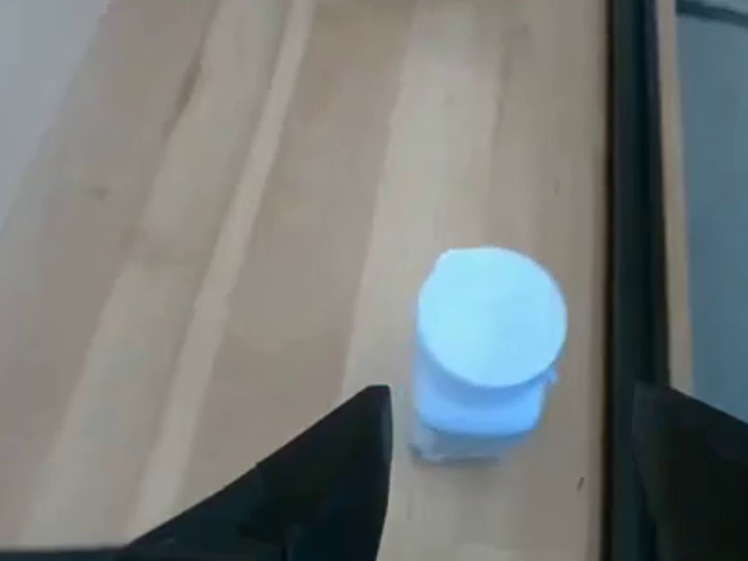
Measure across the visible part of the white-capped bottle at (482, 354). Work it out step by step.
Physical size: about 3.8 cm
Edges: (415, 354), (560, 354)
Apparent size = 560 - 415 = 145 px
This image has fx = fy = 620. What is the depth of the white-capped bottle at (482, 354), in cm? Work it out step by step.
Distance from the camera = focal length * physical size / apparent size = 620 * 3.8 / 145 = 16.2 cm
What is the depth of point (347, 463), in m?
0.077
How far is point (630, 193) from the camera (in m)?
0.266
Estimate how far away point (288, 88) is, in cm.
28.5
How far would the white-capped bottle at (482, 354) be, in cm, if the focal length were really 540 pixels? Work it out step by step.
Distance from the camera = focal length * physical size / apparent size = 540 * 3.8 / 145 = 14.2 cm
